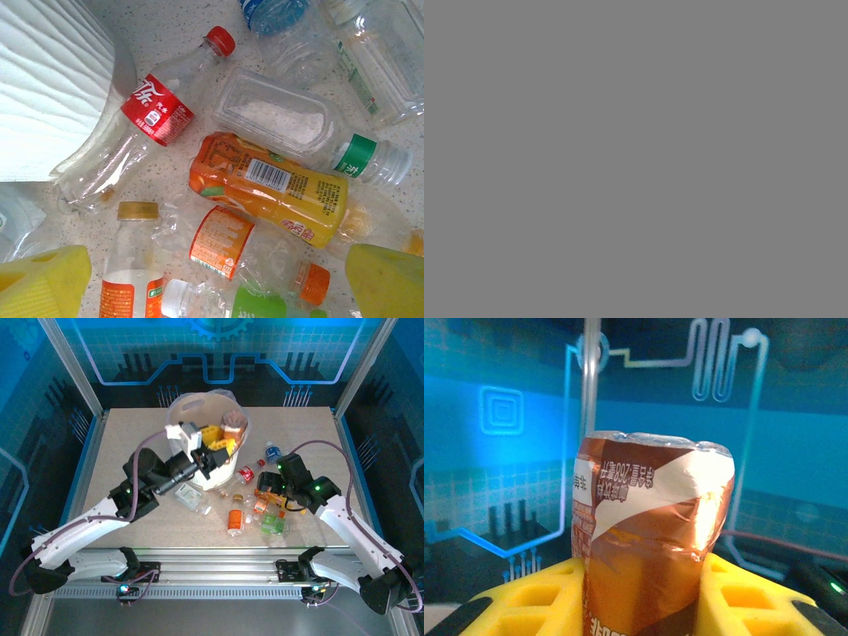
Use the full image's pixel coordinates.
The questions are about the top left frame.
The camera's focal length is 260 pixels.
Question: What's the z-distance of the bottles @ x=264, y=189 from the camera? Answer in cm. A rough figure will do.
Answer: 21 cm.

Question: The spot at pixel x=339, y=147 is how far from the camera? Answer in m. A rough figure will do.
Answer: 0.21 m.

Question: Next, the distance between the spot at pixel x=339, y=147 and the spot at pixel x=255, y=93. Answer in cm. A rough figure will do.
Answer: 8 cm.

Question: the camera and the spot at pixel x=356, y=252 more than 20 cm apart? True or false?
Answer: False.

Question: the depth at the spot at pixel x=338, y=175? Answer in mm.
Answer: 221 mm.

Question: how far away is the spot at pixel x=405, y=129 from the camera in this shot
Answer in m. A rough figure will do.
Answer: 0.24 m.

